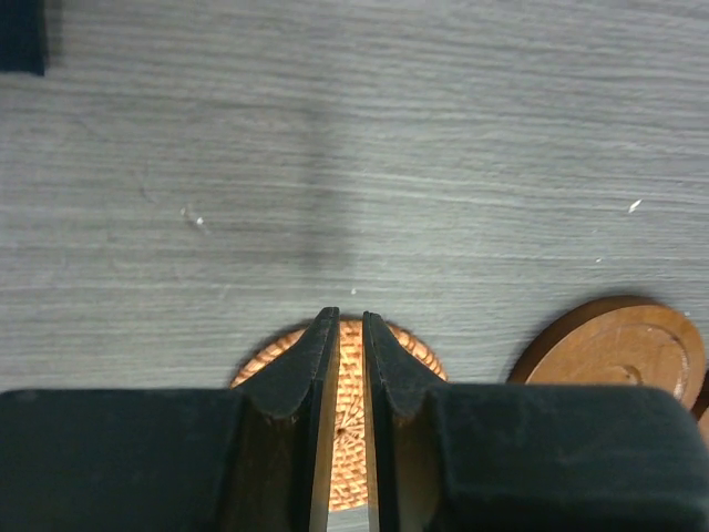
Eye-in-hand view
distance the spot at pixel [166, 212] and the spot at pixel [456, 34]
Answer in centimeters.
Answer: 12.0
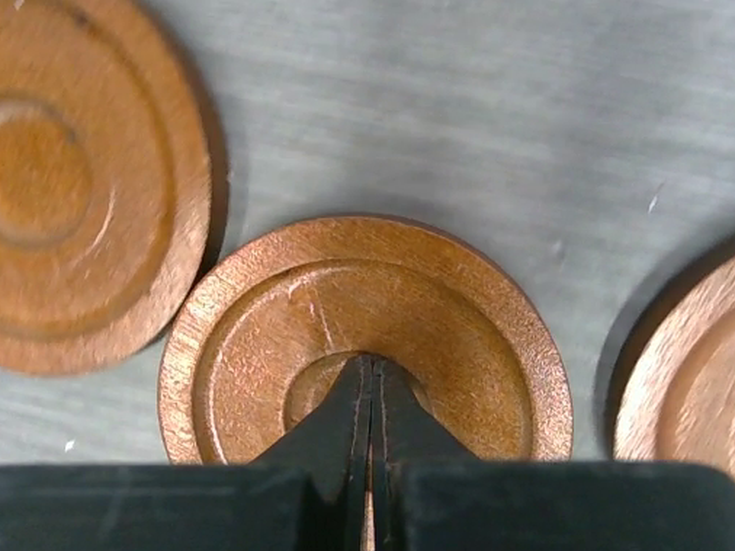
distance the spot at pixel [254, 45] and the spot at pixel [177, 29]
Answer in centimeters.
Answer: 2.0
